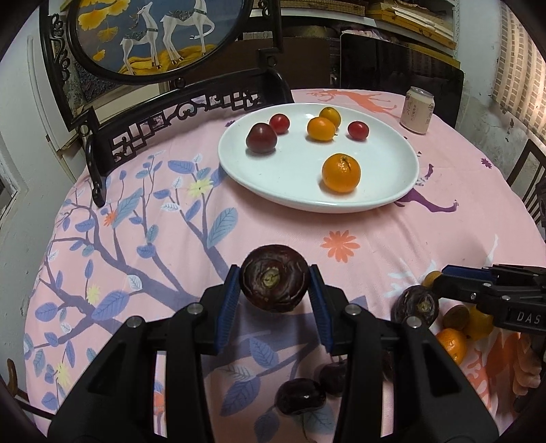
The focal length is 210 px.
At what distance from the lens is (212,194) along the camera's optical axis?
0.764 feet

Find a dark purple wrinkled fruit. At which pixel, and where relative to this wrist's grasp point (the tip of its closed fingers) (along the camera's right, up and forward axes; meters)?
(274, 290), offset (0.001, -0.005, -0.024)

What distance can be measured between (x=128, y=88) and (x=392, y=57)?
233.7 cm

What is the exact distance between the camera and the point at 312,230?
0.192m

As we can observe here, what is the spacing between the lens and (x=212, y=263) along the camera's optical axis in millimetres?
172

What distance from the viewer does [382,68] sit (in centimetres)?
165.2

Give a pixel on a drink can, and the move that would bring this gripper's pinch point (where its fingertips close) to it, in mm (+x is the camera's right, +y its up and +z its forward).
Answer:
(417, 111), offset (283, 240, 169)

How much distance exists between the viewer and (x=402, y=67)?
138.9cm

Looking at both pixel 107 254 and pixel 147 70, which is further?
pixel 147 70

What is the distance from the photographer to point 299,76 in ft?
2.941

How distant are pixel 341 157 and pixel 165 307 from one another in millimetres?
213

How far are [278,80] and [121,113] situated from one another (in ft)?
0.933

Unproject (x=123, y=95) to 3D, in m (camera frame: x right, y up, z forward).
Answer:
(-0.792, 0.638, 0.759)

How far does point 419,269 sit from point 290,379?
14.7 cm

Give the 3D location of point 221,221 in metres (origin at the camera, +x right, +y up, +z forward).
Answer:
(-0.049, -0.005, 0.199)

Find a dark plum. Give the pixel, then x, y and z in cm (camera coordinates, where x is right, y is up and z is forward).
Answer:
(260, 137), at (-1.4, 9.5, 24.3)

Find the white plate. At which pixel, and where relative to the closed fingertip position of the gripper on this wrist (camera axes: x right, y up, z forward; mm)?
(307, 201), offset (28, 46, 35)

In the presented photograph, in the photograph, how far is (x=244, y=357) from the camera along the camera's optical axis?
0.403ft

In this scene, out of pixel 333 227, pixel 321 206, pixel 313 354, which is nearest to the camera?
pixel 313 354

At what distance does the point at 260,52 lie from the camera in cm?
29.7

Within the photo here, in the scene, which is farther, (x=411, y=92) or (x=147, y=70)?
(x=411, y=92)
